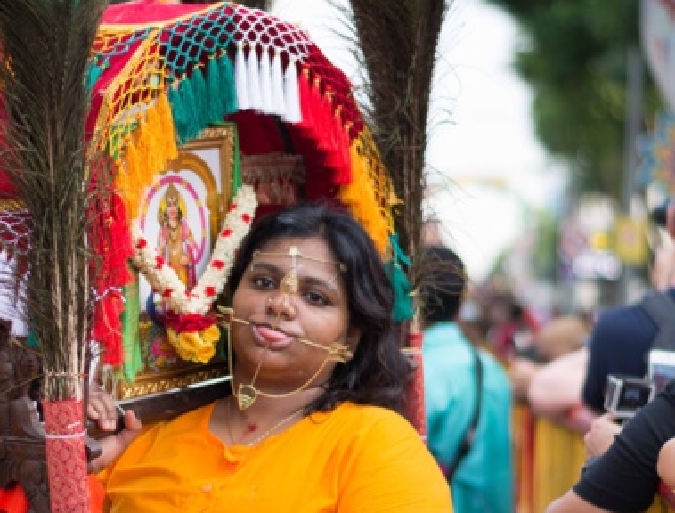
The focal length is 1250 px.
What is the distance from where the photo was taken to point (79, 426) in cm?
237

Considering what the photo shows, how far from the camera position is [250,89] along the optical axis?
9.09 ft

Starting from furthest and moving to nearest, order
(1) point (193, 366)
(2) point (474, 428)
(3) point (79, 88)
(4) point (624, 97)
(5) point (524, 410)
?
1. (4) point (624, 97)
2. (5) point (524, 410)
3. (2) point (474, 428)
4. (1) point (193, 366)
5. (3) point (79, 88)

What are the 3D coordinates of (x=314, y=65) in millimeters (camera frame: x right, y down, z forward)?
(-54, -443, 2925)

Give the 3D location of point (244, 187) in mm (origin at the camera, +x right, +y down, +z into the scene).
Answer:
(-223, -165, 3029)

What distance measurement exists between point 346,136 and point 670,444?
1.08 meters

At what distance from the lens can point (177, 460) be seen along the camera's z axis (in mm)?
2663

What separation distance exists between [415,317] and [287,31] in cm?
79

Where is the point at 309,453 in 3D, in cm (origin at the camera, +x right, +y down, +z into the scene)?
(-6, 40, 256)

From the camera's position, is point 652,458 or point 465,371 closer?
point 652,458

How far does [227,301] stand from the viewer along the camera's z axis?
295 centimetres

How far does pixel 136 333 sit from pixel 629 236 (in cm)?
1627

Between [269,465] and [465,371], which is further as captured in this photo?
[465,371]

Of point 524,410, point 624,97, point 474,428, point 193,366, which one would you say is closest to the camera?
point 193,366

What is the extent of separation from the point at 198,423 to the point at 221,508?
12.3 inches

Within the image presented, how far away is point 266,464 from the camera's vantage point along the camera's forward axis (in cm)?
256

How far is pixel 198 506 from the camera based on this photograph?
2.54 meters

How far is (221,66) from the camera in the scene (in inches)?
109

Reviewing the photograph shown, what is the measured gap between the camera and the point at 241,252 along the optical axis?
2916 mm

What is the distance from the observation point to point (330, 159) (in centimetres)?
299

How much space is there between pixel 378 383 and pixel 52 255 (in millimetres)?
795

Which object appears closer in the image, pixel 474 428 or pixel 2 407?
pixel 2 407

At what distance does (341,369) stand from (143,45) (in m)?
0.82
